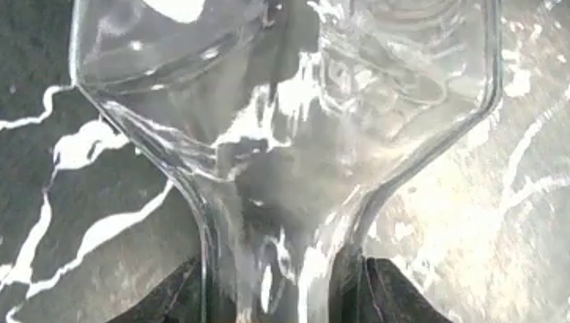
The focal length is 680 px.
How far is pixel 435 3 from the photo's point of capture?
135mm

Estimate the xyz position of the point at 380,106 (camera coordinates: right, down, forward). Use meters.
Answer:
(0.019, -0.011, 0.134)

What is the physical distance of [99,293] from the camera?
227 mm

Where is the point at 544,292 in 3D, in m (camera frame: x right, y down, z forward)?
(0.092, 0.046, 0.234)

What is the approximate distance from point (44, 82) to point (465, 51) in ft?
0.474

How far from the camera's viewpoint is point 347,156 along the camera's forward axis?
0.132m

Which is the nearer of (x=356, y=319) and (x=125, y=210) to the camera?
(x=356, y=319)

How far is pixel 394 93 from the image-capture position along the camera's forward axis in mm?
134

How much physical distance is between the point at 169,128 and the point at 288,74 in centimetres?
2.6

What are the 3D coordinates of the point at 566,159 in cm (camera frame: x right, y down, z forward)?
(9.9, -0.1, 23.3)

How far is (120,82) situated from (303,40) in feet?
0.121

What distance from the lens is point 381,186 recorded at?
0.136 m

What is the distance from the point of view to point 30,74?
8.88 inches

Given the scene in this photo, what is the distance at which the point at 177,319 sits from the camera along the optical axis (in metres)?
0.106

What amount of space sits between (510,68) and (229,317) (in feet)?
0.491

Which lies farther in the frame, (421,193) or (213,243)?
(421,193)

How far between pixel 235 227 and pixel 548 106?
14.7cm

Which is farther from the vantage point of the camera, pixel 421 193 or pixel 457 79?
pixel 421 193

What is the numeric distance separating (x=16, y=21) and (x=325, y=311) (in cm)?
15.4

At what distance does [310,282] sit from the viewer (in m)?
0.127

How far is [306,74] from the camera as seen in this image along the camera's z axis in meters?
0.131
